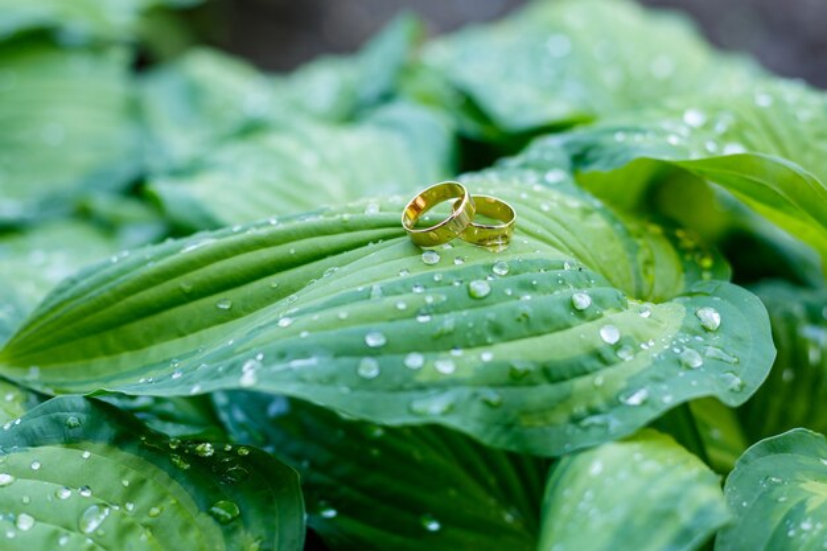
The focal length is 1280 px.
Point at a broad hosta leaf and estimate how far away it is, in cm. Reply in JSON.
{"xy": [308, 168], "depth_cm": 56.5}
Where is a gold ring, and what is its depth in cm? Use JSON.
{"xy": [445, 225], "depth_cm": 38.5}
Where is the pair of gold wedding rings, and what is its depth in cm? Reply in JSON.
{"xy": [460, 217], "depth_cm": 38.7}
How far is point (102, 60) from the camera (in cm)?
76.4
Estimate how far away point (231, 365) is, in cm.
35.6
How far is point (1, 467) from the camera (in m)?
0.377
